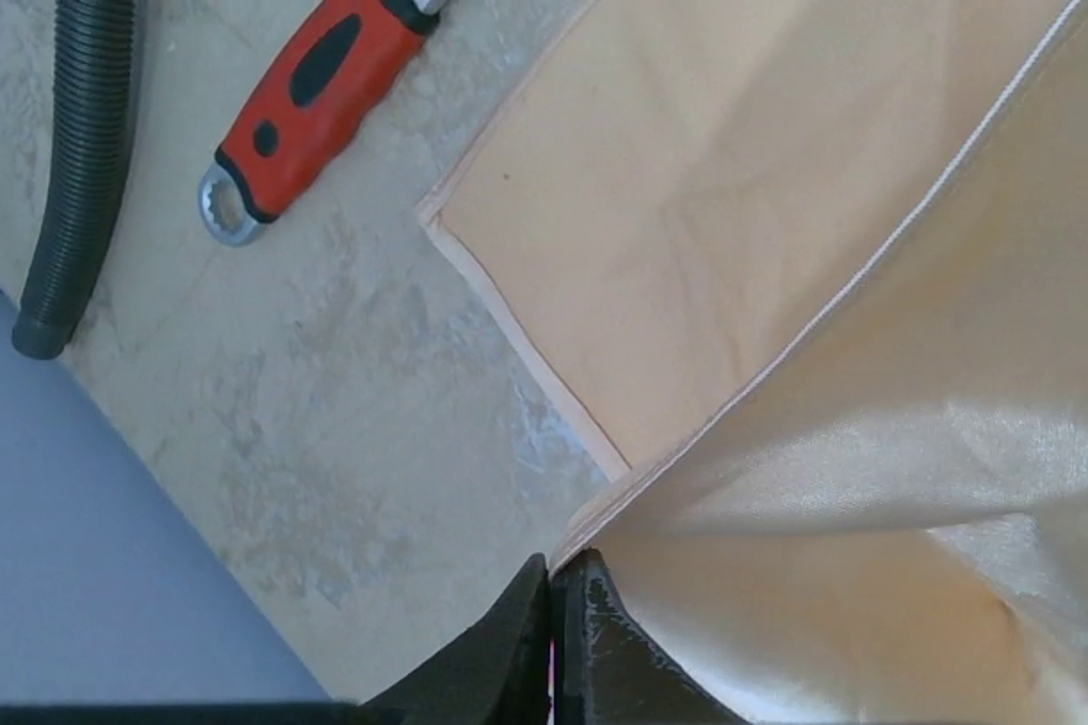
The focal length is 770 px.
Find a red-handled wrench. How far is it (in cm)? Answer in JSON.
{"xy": [358, 40], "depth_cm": 24.5}
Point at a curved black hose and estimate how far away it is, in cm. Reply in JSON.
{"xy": [59, 244], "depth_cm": 34.0}
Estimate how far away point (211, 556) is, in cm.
40.8
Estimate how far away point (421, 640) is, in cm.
34.4
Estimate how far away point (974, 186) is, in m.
0.20
